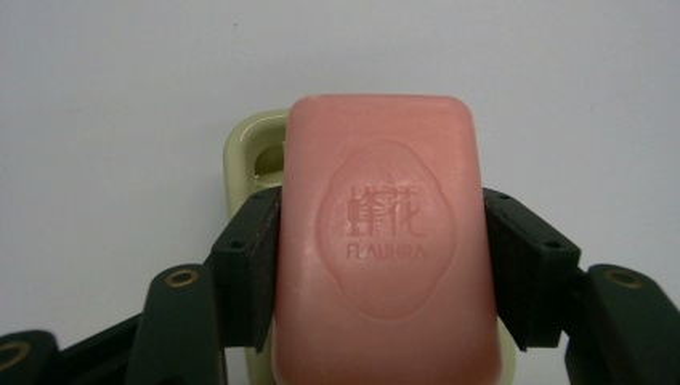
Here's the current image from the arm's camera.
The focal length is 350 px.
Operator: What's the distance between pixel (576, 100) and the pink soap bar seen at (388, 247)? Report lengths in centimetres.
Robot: 18.2 cm
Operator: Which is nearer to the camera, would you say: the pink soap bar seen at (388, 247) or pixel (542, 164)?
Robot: the pink soap bar seen at (388, 247)
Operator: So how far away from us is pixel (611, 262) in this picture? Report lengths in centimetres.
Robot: 15.8 cm
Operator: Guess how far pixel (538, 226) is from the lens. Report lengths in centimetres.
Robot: 7.6 cm
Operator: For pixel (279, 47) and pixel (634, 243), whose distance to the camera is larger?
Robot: pixel (279, 47)
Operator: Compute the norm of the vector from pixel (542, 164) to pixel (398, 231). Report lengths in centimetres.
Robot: 13.5 cm
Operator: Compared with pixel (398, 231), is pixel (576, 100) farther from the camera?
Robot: yes
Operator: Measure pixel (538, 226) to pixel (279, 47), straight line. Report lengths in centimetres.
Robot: 17.1 cm
